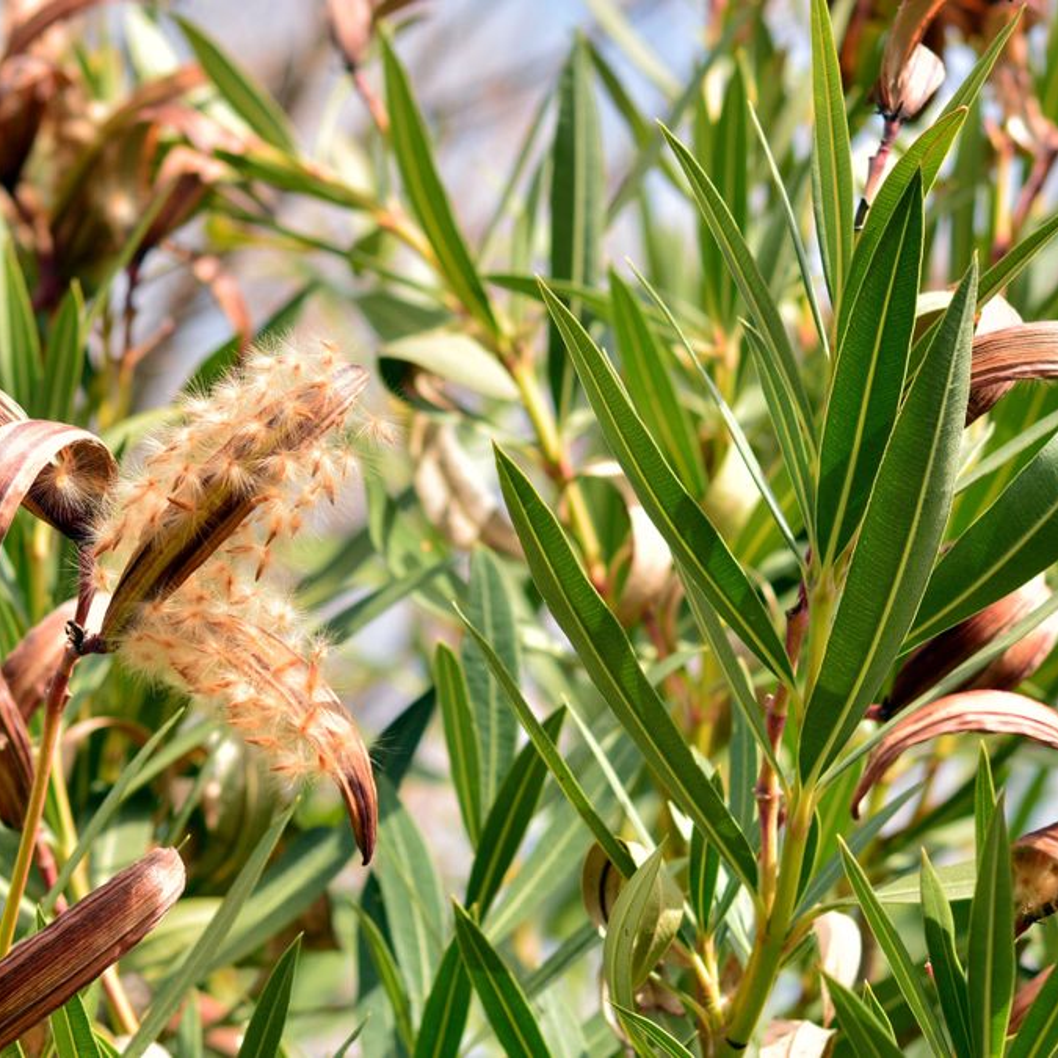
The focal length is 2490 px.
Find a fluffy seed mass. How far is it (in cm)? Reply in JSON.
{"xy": [234, 588], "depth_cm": 55.3}
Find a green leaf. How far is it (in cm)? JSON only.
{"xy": [892, 541], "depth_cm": 52.8}
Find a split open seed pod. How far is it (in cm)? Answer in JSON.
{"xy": [986, 723], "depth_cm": 56.4}
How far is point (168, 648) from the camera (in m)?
0.55
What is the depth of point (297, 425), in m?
0.53
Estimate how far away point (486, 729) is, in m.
0.72
